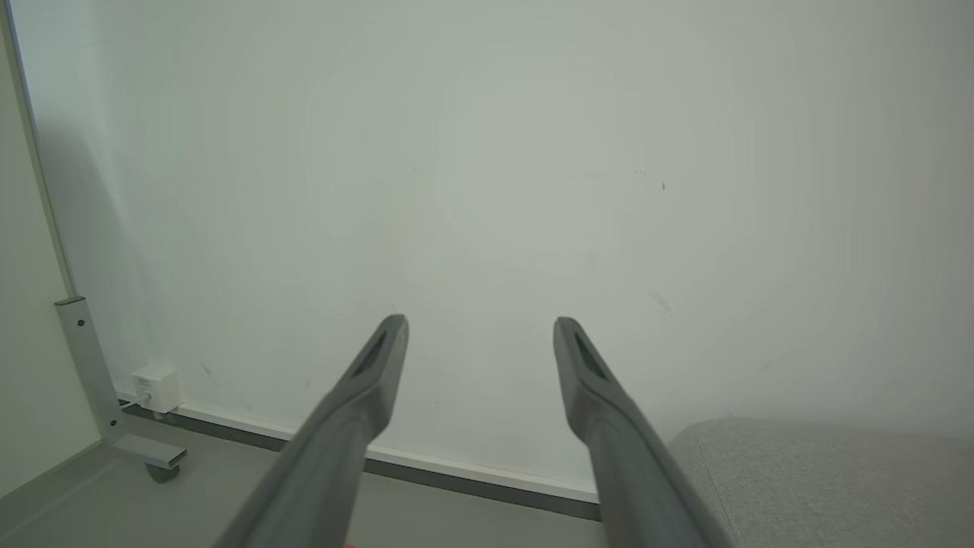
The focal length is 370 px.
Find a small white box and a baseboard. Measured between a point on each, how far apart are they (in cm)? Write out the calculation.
Small white box: pixel (157, 383), depth ≈ 80.6 cm
Baseboard: pixel (482, 474), depth ≈ 70.3 cm
Difference in the image plane ≈ 74.4 cm
Depth difference = 80.6 - 70.3 = 10.3 cm
Total distance = sqrt(difference in the image plane^2 + depth difference^2) = sqrt(74.4^2 + 10.3^2) = 75.1 cm
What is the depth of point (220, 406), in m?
0.84
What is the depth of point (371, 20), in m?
0.52
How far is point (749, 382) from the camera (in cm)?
54.6
